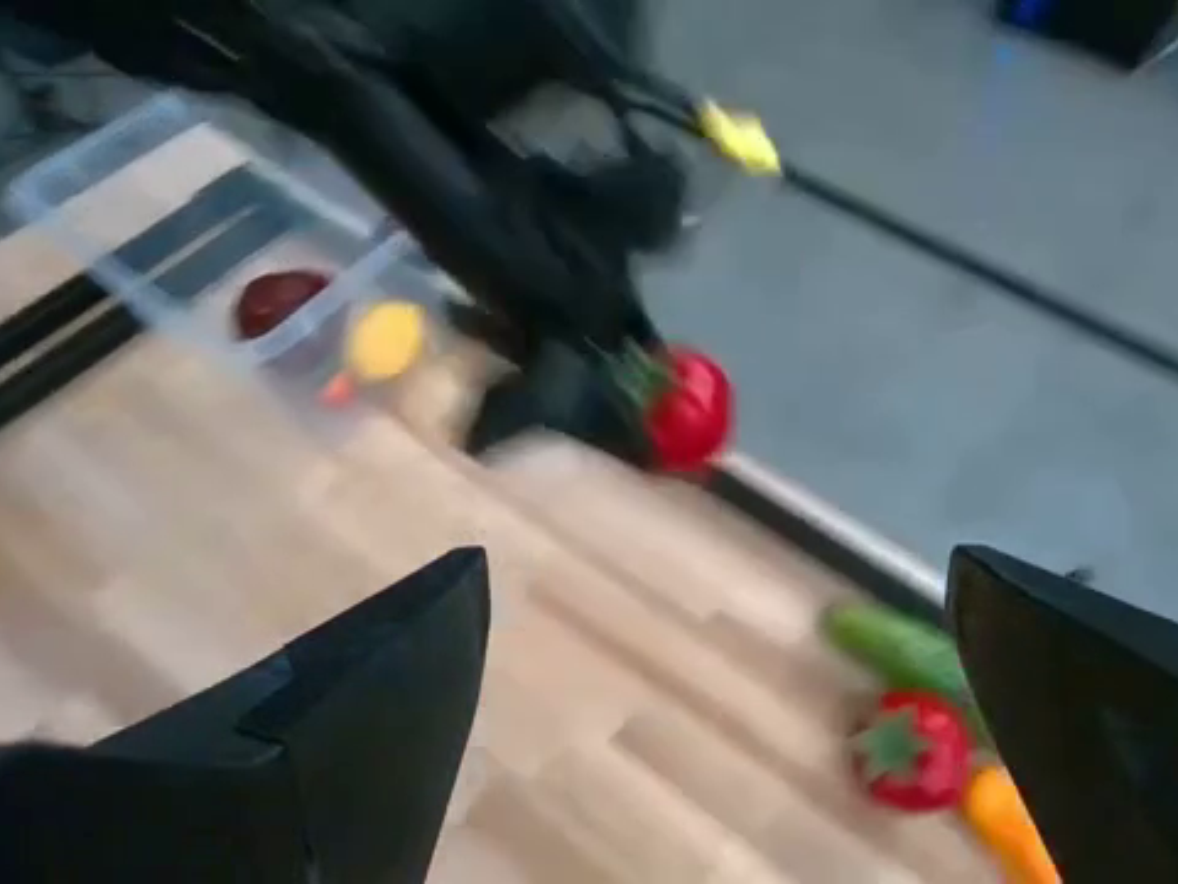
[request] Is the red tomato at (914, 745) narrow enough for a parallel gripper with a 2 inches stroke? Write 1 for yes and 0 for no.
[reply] 0
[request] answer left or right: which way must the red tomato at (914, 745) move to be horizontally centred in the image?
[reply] left
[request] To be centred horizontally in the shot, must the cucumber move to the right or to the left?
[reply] left
